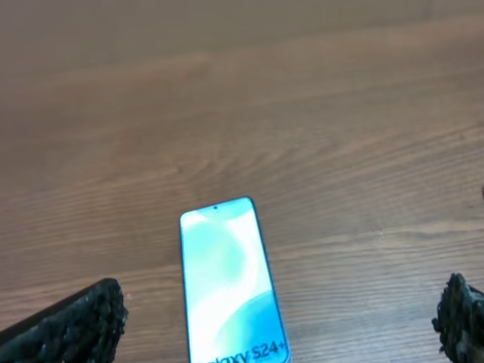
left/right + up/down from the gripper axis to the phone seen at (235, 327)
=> 0.040 m left; 0.146 m down
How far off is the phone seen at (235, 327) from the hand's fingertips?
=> 0.188 m
